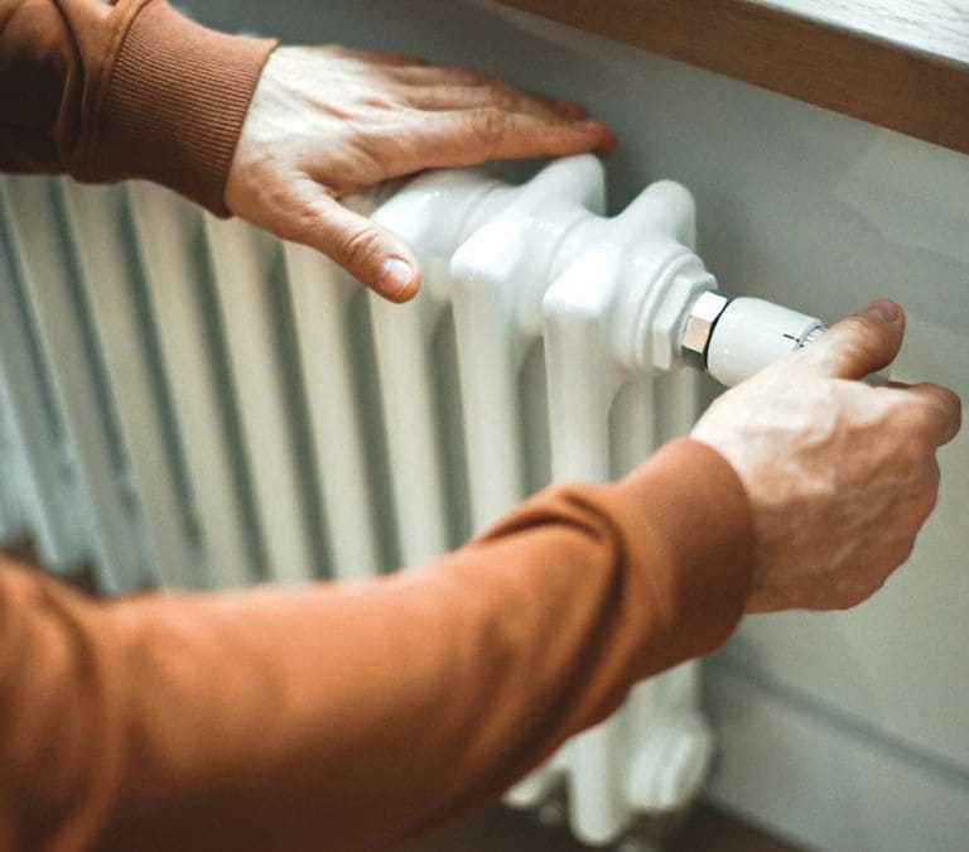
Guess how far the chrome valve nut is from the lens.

The camera depth at the chrome valve nut is 935 millimeters.

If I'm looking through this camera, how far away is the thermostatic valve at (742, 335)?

From where the picture was taken, the thermostatic valve at (742, 335) is about 924 millimeters away.

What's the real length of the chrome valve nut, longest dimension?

At its longest, the chrome valve nut measures roughly 31 millimeters.

